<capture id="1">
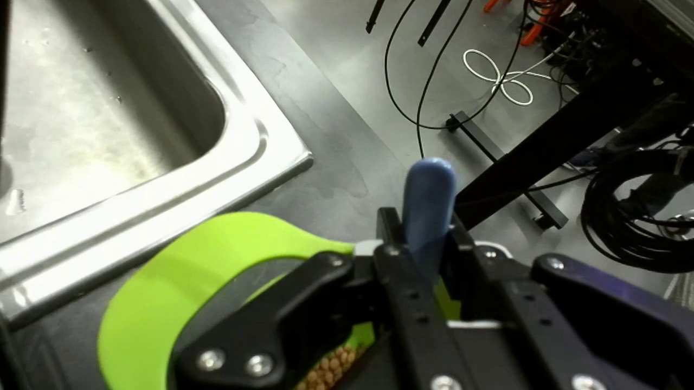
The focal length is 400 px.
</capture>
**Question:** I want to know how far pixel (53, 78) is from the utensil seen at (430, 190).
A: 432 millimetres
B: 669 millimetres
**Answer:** A

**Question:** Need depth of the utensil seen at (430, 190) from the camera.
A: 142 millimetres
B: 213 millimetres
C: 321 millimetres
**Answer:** A

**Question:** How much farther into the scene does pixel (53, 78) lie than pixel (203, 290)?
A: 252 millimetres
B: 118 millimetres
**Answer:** A

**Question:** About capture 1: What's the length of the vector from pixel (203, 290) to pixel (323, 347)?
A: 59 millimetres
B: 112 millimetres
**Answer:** A

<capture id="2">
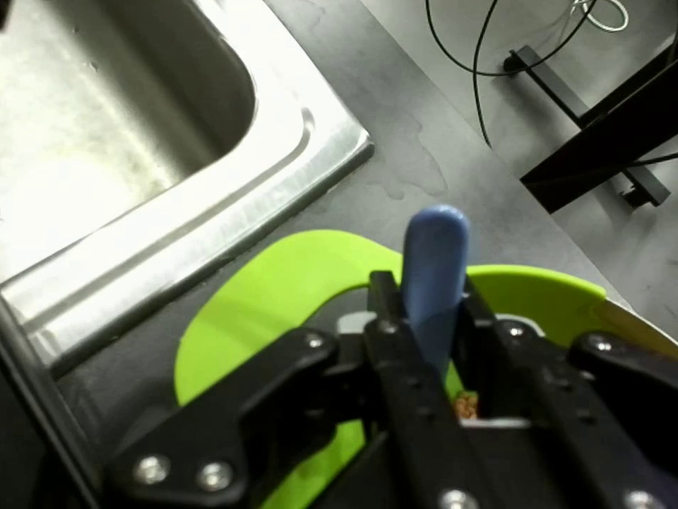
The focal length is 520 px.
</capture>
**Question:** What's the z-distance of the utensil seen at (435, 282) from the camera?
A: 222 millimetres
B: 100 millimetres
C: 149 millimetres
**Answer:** C

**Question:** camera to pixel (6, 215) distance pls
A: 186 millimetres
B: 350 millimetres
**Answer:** B

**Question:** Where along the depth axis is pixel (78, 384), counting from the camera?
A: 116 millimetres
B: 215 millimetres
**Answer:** B

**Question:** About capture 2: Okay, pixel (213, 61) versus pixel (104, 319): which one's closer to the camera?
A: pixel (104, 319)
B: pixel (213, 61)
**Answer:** A

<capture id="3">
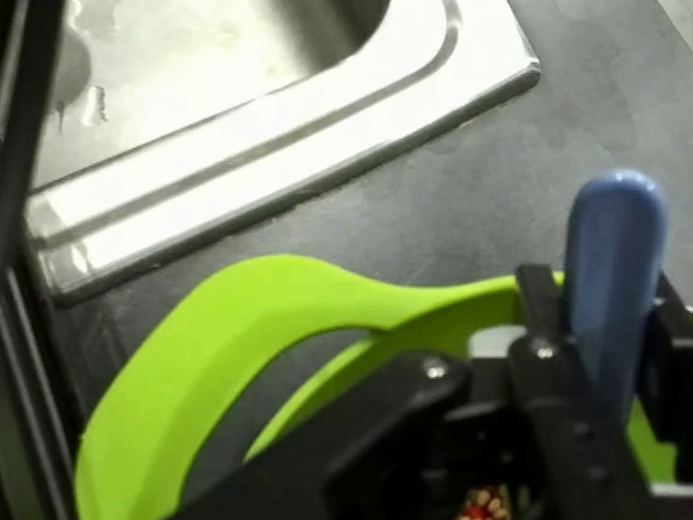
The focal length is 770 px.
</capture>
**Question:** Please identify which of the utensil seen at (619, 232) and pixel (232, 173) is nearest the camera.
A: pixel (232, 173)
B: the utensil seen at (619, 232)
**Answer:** B

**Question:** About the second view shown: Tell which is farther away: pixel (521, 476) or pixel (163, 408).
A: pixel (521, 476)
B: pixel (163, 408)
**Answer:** B

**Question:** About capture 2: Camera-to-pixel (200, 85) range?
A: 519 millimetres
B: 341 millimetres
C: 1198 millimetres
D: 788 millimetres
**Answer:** B

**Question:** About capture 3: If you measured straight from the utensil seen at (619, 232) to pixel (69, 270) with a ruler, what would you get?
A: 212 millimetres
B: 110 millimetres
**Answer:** A

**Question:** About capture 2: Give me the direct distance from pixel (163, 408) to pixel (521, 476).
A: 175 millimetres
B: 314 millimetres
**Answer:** A

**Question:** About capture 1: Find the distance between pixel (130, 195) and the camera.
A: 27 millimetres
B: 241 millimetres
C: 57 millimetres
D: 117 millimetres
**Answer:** B

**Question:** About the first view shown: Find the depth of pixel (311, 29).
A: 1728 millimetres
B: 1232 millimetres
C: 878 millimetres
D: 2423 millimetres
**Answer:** A

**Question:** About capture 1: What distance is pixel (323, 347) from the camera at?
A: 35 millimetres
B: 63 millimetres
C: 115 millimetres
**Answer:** C

